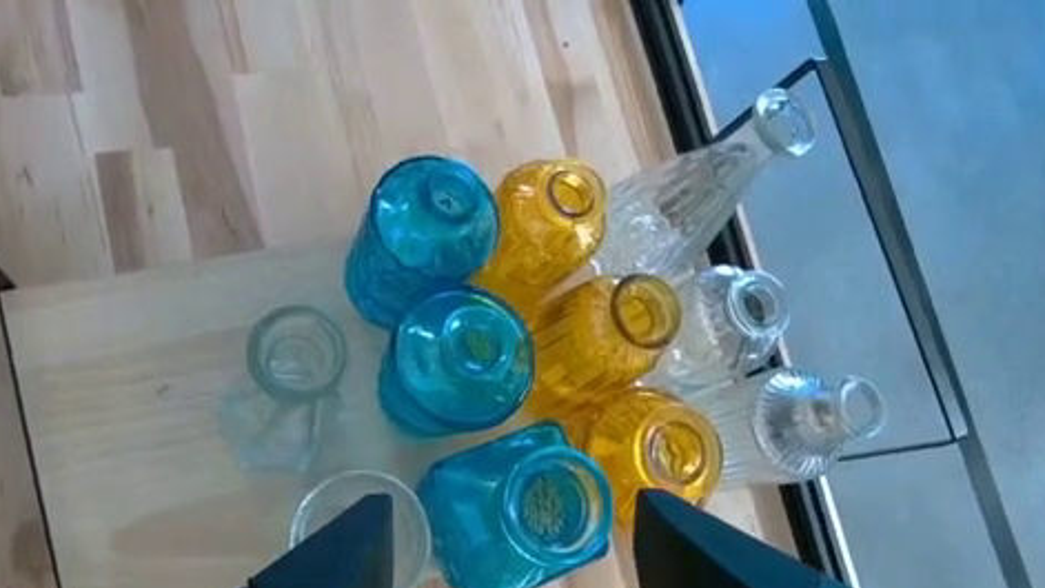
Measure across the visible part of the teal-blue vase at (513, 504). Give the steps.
Physical span ≈ 6.0 cm
Opposite edges: (484, 444), (549, 578)
Span in the image = sqrt((549 - 484)^2 + (578 - 444)^2) = 149 px
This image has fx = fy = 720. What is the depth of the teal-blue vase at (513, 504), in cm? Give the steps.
Depth = focal length * physical span / span in the image = 720 * 6.0 / 149 = 29.0 cm
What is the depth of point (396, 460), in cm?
39.2
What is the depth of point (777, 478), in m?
0.370
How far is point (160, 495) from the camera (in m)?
0.355
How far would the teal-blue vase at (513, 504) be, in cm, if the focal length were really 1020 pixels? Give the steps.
Depth = focal length * physical span / span in the image = 1020 * 6.0 / 149 = 41.1 cm
